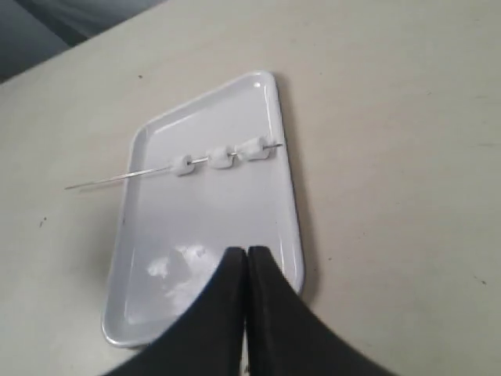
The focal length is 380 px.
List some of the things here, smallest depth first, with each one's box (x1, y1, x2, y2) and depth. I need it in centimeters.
1. skewer with white marshmallows: [65, 137, 283, 190], 34.6 cm
2. white tray: [102, 71, 304, 347], 36.7 cm

